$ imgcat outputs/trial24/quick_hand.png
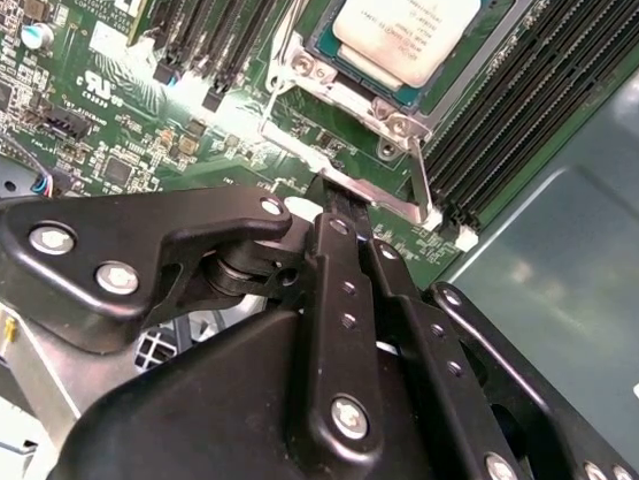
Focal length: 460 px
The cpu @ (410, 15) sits 16.5 cm from the camera.
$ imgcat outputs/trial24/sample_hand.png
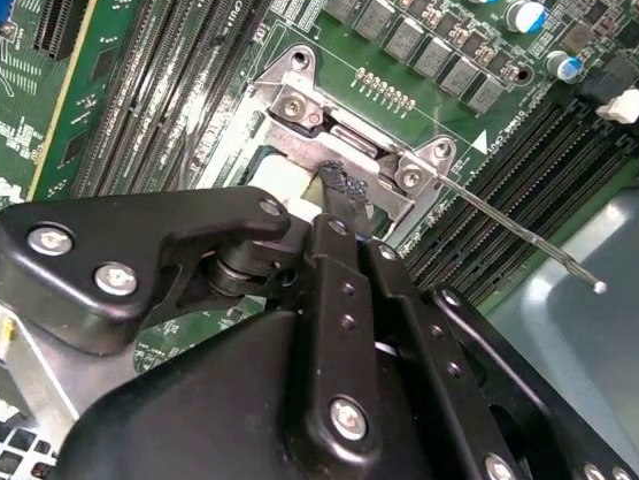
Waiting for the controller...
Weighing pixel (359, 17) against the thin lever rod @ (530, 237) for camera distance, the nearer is pixel (359, 17).
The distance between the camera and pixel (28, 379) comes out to 6.7 cm.
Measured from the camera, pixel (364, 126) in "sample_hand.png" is 14.6 cm away.
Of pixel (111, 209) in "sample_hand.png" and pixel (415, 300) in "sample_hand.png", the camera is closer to pixel (111, 209) in "sample_hand.png".
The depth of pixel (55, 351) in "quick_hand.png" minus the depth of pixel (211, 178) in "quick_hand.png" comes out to -14.3 cm.
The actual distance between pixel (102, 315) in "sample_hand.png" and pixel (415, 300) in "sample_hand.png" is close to 6.8 cm.
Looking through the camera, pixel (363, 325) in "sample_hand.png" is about 8.6 cm away.
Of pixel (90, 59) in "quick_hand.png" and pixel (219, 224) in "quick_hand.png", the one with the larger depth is pixel (90, 59) in "quick_hand.png".
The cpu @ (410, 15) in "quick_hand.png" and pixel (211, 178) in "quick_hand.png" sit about 10.8 cm from each other.
